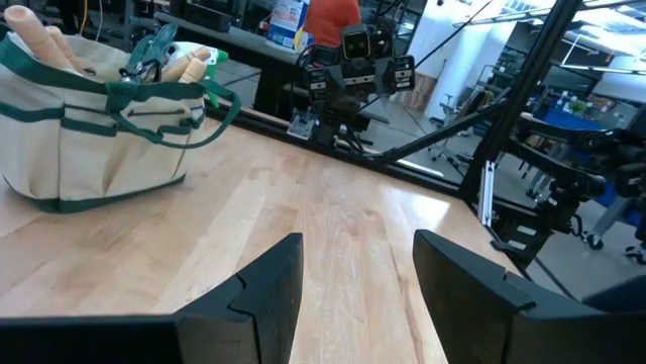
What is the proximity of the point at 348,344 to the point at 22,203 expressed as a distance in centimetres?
33.7

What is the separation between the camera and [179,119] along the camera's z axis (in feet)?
1.17

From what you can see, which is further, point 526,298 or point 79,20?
point 79,20

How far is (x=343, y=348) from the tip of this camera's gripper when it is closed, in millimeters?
210

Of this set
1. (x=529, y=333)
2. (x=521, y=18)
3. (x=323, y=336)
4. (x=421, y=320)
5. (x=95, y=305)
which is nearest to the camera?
(x=529, y=333)

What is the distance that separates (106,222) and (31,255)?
6.7 cm

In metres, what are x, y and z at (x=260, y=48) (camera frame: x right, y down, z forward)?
(-0.200, -0.424, 1.007)

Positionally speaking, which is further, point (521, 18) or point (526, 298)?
point (521, 18)

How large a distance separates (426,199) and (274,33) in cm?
74.6

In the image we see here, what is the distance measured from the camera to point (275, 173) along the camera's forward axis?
0.56 meters

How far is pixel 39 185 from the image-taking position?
0.961 feet

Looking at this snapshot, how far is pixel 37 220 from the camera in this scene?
29.9 centimetres

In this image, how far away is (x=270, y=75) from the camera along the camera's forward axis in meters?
1.01

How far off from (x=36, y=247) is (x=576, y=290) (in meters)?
3.31

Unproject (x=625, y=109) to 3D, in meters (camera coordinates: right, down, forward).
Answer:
(3.770, -0.952, 4.069)

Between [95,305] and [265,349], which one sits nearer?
[265,349]

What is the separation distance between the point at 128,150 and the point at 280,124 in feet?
1.53

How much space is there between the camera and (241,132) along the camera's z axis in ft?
2.27

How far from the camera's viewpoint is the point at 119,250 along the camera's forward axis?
29.9 centimetres

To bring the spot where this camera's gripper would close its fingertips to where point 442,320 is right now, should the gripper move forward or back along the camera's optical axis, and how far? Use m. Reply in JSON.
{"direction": "back", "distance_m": 0.024}

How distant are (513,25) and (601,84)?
4.486ft

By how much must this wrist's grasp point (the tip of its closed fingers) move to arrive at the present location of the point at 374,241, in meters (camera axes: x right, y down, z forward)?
(0.060, 0.060, 0.354)

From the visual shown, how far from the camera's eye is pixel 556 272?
2.77m

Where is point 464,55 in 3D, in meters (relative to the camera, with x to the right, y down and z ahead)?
(2.105, -1.970, 4.911)

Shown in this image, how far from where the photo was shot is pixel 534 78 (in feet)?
2.16

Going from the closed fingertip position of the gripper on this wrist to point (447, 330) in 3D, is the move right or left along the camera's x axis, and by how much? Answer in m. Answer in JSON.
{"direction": "right", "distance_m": 0.021}

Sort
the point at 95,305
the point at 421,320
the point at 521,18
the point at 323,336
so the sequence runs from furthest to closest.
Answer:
the point at 521,18, the point at 421,320, the point at 323,336, the point at 95,305
